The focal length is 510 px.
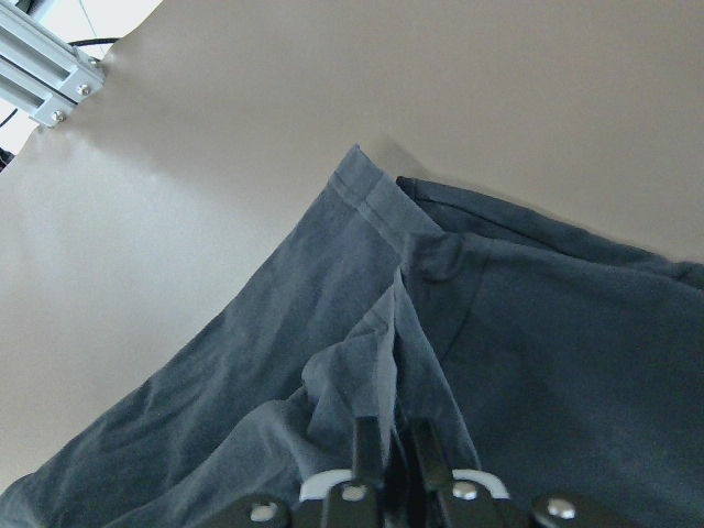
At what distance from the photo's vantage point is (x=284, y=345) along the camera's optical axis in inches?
9.71

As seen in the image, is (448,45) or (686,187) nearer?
(686,187)

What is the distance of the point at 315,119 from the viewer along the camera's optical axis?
303 mm

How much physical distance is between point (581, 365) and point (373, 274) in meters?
0.096

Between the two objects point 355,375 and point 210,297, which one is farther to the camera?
point 210,297

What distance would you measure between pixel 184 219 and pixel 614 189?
241 millimetres

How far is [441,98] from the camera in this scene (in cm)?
27.6

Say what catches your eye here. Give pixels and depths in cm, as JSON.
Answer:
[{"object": "clothes", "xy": [550, 331], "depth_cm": 19.9}]

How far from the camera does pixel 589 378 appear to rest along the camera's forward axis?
7.44 inches

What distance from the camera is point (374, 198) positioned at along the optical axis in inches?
9.75

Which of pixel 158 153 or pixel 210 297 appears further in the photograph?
pixel 158 153

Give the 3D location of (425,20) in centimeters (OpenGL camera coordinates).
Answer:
(4.1, 13.9, -29.2)

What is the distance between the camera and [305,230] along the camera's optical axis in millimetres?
264

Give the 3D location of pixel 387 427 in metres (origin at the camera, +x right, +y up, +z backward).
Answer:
(0.010, -0.047, -0.145)

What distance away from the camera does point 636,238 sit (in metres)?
0.213

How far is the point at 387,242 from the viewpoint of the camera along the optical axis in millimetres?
239

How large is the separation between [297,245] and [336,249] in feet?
0.077

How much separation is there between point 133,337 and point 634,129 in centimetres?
29.2
